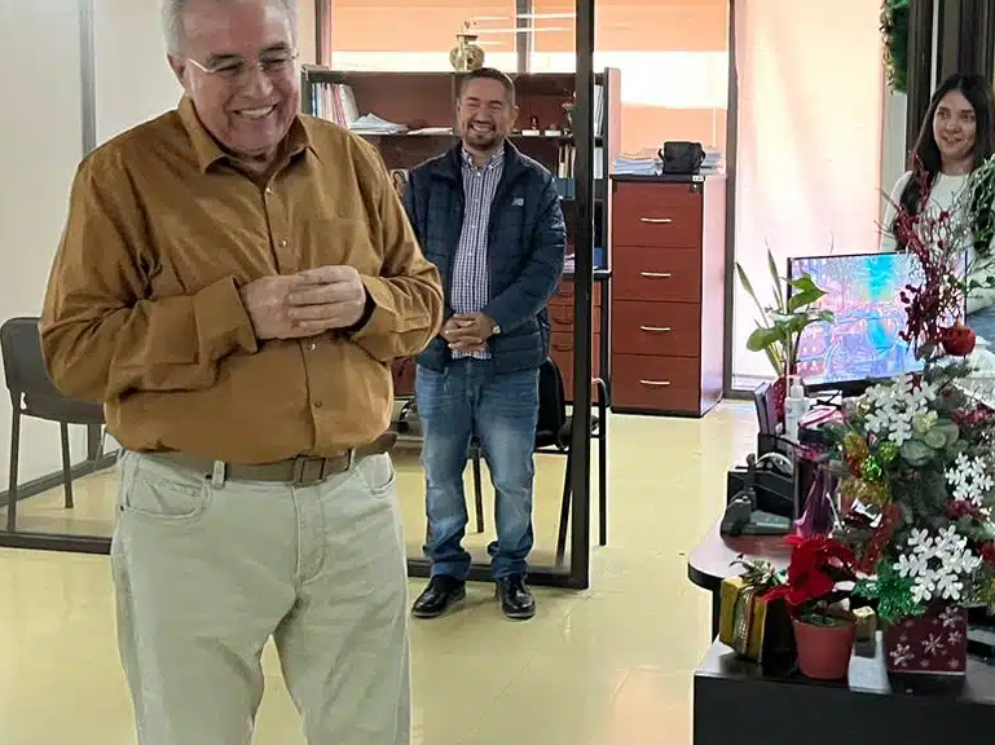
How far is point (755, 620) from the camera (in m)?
2.061
